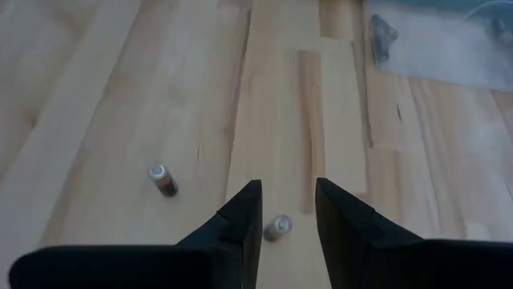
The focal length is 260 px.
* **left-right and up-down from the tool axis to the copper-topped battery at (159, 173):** left: 81 mm and down: 27 mm
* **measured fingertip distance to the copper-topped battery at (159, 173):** 110 mm
